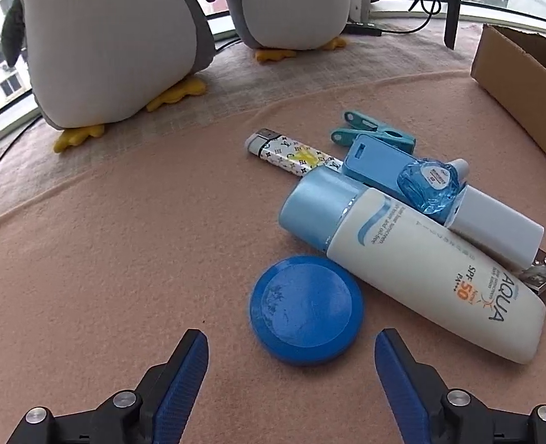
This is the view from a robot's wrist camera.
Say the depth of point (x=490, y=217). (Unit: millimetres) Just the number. 116
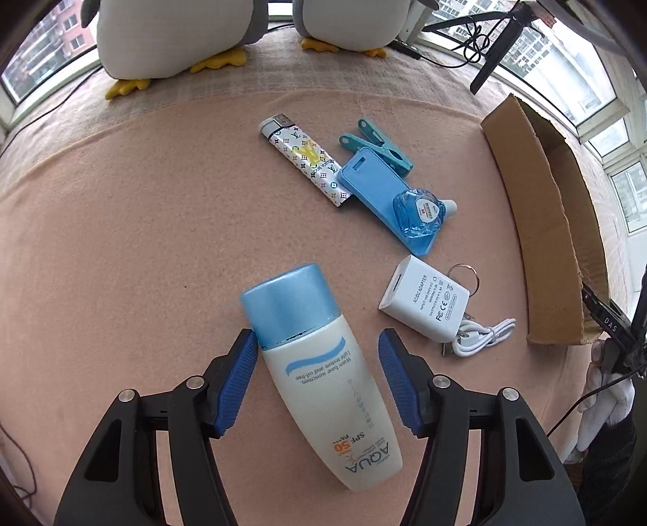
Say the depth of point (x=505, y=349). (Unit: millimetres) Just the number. 157
